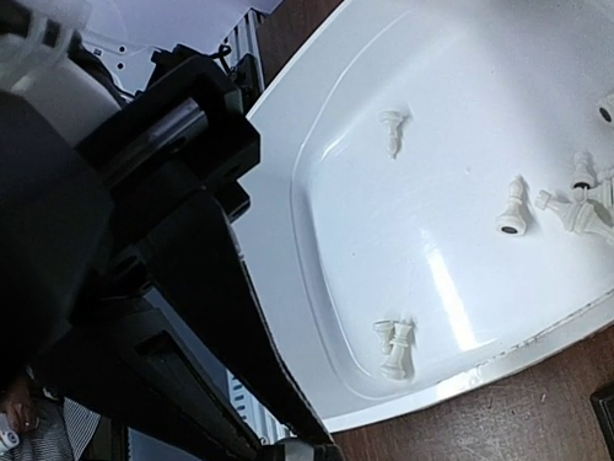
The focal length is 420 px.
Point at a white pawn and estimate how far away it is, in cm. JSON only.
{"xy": [393, 368], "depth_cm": 26.8}
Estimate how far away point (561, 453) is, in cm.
18.1
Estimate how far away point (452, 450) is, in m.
0.234
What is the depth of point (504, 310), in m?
0.229
